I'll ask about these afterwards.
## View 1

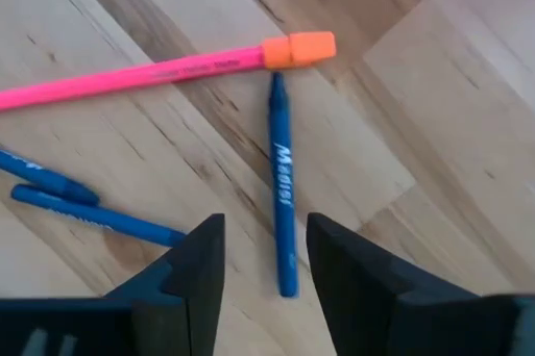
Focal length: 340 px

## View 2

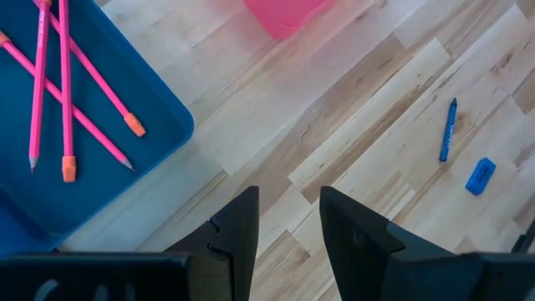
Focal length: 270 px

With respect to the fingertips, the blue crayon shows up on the right side of the frame.
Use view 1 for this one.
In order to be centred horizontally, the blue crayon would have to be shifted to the right.
